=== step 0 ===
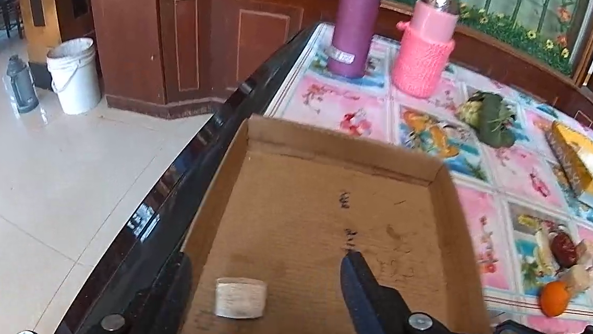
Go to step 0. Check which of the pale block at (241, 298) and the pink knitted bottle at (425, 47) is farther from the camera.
the pink knitted bottle
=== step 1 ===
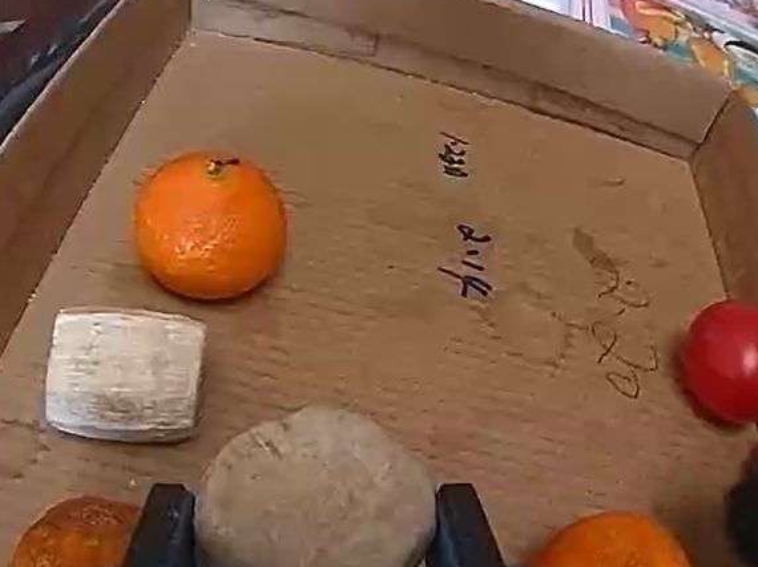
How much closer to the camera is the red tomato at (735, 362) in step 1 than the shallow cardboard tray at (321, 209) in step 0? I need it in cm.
8.6 cm
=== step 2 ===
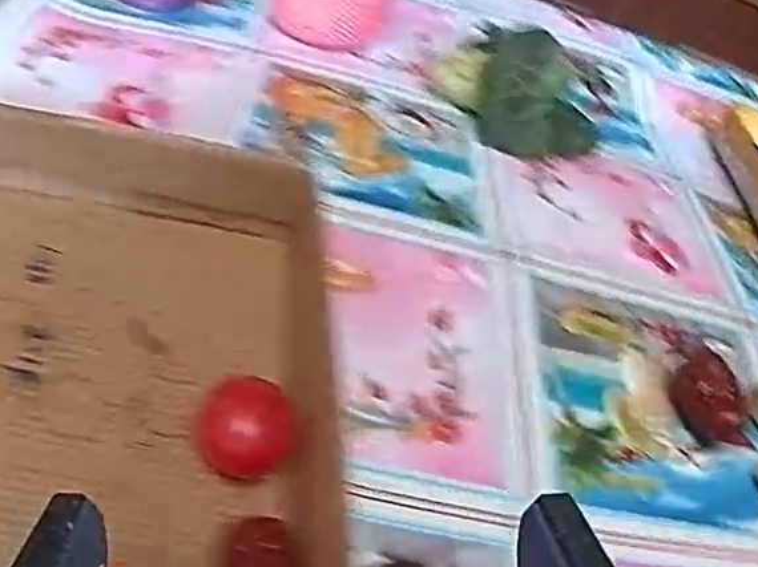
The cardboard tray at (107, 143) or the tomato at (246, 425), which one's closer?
the tomato
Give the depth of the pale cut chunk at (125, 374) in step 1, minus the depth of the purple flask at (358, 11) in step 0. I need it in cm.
-25.7 cm
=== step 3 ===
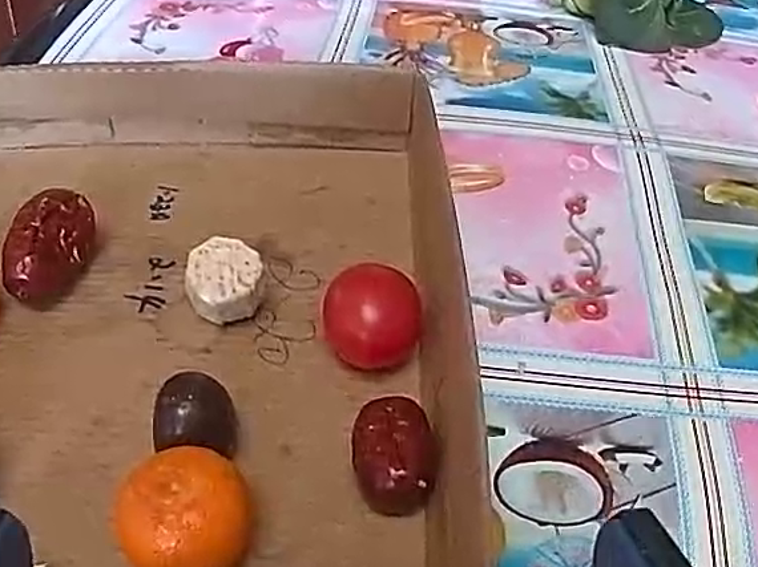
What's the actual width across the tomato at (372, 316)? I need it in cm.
approximately 3.0 cm
